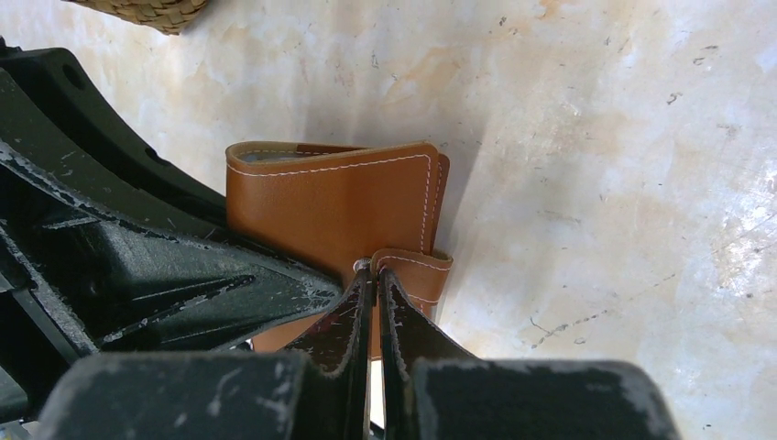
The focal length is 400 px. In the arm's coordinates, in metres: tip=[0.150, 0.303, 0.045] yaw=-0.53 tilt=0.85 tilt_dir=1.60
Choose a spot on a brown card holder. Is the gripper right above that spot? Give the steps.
Brown card holder: pixel (338, 203)
Spot straight below the gripper: (417, 258)
Gap right in the picture ≈ -0.006 m
Gap up in the picture ≈ 0.029 m
Picture right, in the arm's axes = (cos(yaw), sin(yaw)) = (cos(-0.53), sin(-0.53)) = (0.863, -0.506)
Picture up, in the arm's axes = (-sin(yaw), cos(yaw)) = (0.506, 0.863)
Move = gap right × picture right + gap up × picture up = -0.006 × (0.863, -0.506) + 0.029 × (0.506, 0.863) = (0.009, 0.028) m
Goal = tip + move = (0.150, 0.303) + (0.009, 0.028) = (0.159, 0.331) m
Distance to move = √(0.009² + 0.028²) = 0.029 m
Lined up (within 0.02 m)? 0.029 ≥ 0.02, so no
